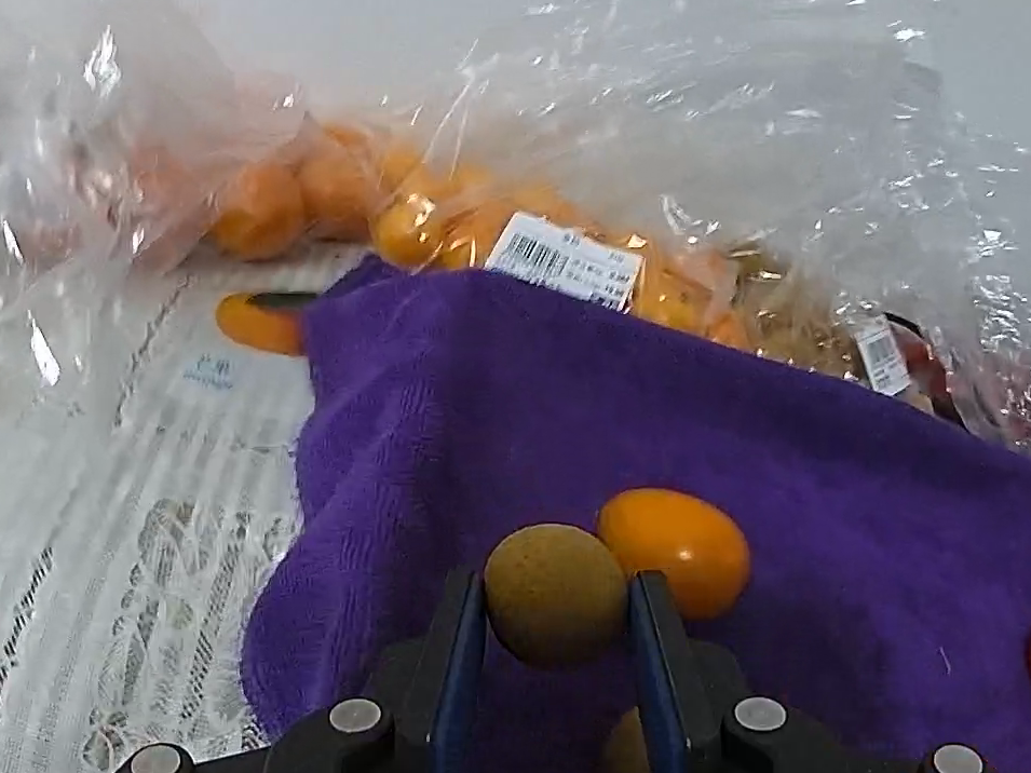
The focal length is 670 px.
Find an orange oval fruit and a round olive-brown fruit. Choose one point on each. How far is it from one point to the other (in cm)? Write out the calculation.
Orange oval fruit: pixel (679, 552), depth ~ 16.1 cm
Round olive-brown fruit: pixel (555, 606), depth ~ 11.1 cm
Gap in the image plane ~ 3.0 cm
Depth gap = 16.1 - 11.1 = 5.0 cm
Straight-line distance = sqrt(gap in the image plane**2 + depth gap**2) = sqrt(3.0**2 + 5.0**2) = 5.8 cm
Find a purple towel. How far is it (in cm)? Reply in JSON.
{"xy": [836, 492], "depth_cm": 24.1}
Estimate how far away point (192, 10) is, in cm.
25.7
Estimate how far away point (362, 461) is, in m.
0.145
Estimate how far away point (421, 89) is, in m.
0.272
